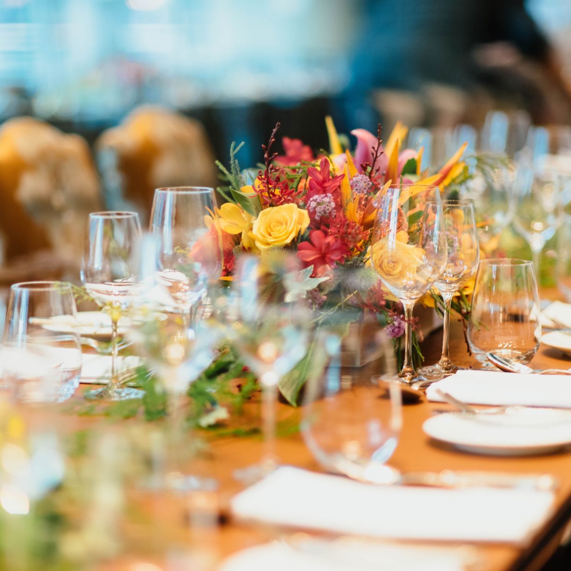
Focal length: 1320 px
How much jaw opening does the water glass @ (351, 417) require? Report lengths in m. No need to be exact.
roughly 0.08 meters

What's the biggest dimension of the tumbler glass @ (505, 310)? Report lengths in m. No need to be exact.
roughly 0.10 meters

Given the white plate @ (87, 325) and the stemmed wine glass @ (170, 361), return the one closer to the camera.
the stemmed wine glass

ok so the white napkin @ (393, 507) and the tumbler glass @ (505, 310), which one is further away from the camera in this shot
the tumbler glass

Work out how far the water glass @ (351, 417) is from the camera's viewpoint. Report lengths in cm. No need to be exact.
roughly 100 centimeters

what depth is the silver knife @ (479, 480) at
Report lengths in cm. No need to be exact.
roughly 104 centimeters

